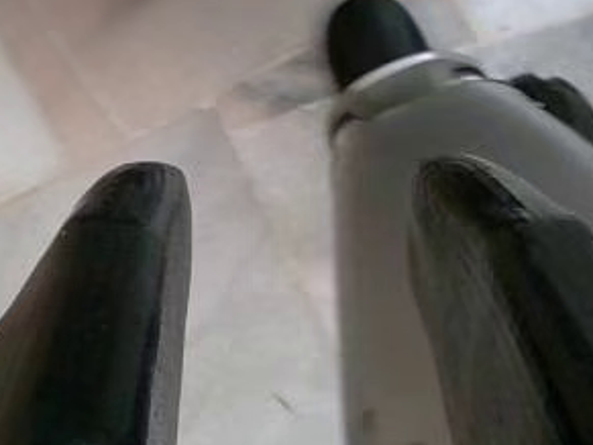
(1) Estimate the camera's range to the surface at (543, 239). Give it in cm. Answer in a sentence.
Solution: It's about 7.6cm away.
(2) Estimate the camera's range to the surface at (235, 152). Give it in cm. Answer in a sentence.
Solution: It's about 63.5cm away.
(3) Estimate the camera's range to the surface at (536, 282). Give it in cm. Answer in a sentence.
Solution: It's about 7.2cm away.
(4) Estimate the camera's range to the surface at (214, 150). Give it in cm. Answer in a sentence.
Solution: It's about 63.6cm away.
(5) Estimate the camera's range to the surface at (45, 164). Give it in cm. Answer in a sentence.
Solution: It's about 65.0cm away.
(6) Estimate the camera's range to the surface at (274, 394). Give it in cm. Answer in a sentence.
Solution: It's about 66.5cm away.
